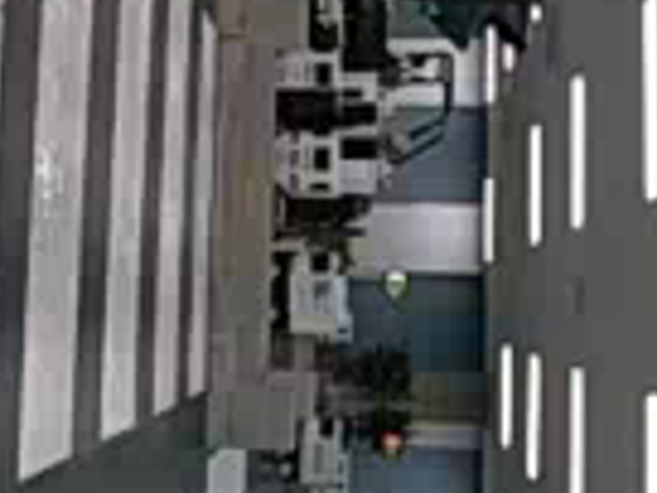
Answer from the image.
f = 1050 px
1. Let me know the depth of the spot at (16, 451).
3074 mm
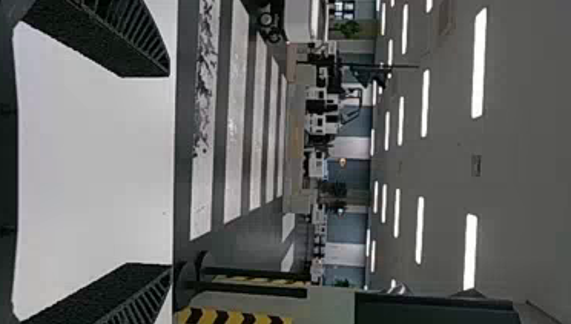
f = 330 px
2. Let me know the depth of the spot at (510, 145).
3096 mm
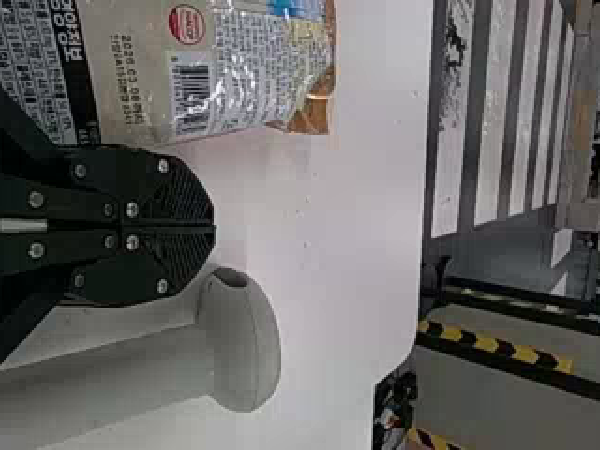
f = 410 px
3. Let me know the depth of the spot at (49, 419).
157 mm
